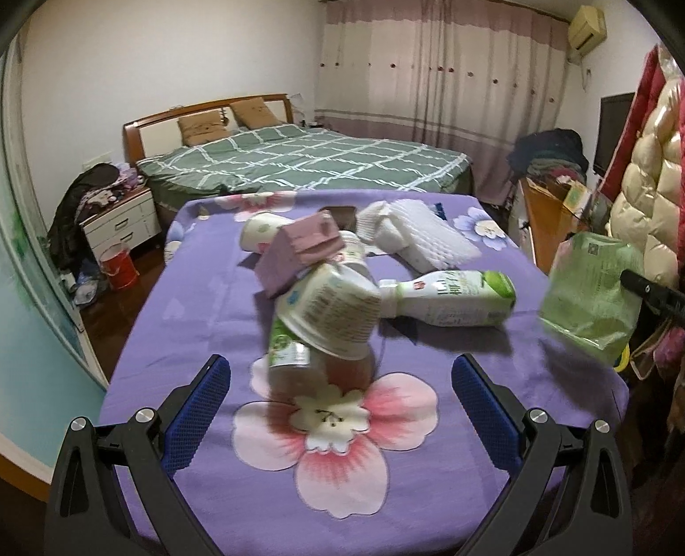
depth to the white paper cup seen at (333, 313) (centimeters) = 20.3
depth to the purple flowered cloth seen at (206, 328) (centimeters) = 26.7
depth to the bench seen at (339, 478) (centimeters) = 15.8
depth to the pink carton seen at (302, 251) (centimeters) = 21.2
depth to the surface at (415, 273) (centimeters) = 35.9
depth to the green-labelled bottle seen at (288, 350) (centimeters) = 19.6
